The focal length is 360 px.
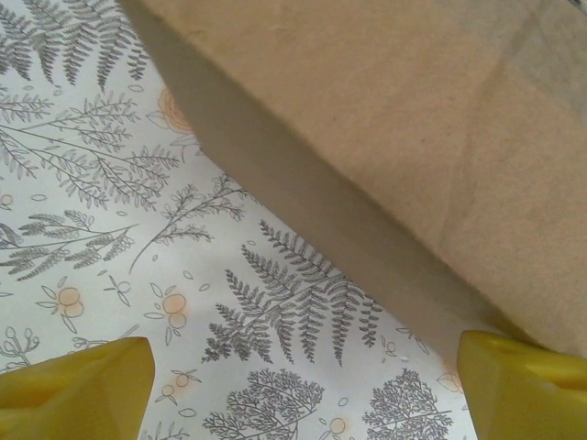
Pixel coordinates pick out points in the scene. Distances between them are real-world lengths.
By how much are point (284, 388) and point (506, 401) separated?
0.528ft

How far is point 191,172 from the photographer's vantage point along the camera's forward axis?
229mm

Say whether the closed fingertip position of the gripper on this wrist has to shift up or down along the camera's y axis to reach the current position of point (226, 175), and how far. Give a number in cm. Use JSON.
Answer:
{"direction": "up", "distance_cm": 6.4}

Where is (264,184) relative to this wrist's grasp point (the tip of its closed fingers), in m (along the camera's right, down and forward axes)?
(-0.017, -0.052, 0.079)

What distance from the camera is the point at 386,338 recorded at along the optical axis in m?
0.230

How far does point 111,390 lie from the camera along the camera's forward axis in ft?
0.249

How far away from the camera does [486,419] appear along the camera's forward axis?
0.266 feet

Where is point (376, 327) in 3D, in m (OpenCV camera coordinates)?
(0.051, 0.069, 0.230)

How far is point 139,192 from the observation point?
0.723 feet

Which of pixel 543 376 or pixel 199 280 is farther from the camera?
pixel 199 280

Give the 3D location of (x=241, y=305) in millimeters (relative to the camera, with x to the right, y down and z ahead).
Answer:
(-33, 52, 218)

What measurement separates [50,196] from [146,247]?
0.063 metres

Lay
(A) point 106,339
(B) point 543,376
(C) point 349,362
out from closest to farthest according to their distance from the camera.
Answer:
1. (B) point 543,376
2. (A) point 106,339
3. (C) point 349,362

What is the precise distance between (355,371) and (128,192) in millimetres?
179

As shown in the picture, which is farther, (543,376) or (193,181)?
(193,181)

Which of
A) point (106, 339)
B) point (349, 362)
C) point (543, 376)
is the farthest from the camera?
point (349, 362)

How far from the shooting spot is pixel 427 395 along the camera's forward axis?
227 millimetres

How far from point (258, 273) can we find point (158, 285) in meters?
0.060

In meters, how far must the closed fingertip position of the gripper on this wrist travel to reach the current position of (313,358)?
0.135

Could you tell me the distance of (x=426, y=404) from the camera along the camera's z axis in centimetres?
22.6

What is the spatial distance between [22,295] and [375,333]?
0.208 metres

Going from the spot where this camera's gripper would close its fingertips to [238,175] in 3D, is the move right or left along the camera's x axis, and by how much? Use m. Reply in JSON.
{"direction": "left", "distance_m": 0.034}

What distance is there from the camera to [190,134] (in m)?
0.234

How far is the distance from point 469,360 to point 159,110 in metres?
0.224

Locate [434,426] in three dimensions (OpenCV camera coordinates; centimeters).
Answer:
(8.7, 13.0, 22.3)

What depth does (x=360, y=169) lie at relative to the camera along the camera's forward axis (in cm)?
9.0

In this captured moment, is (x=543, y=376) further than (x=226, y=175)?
No
